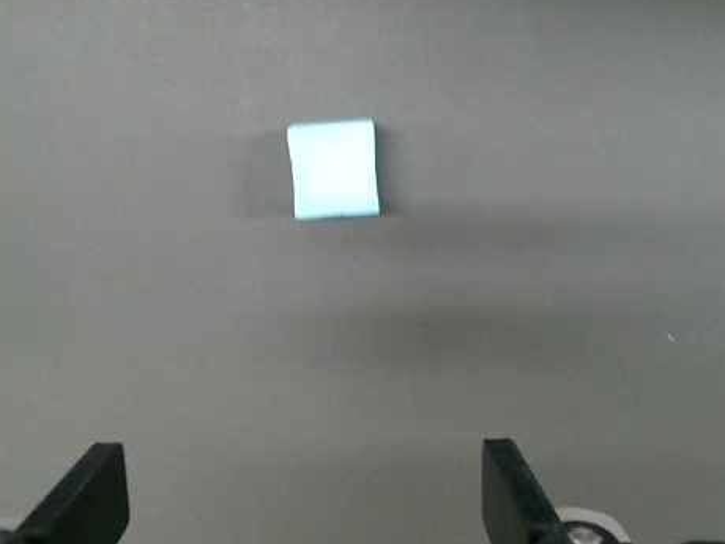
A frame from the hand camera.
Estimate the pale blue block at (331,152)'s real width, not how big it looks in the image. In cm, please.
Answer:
5.3 centimeters.
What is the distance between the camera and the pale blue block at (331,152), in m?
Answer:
0.405 meters.
